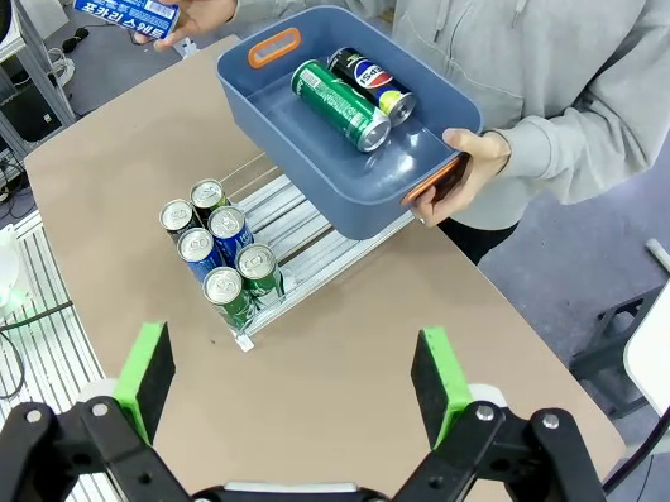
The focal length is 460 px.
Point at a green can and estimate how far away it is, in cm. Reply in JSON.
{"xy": [225, 292], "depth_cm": 57.7}
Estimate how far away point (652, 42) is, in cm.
36.0
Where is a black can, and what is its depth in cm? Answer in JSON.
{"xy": [349, 65], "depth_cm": 54.5}
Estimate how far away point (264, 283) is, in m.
0.607
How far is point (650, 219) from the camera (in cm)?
157.2
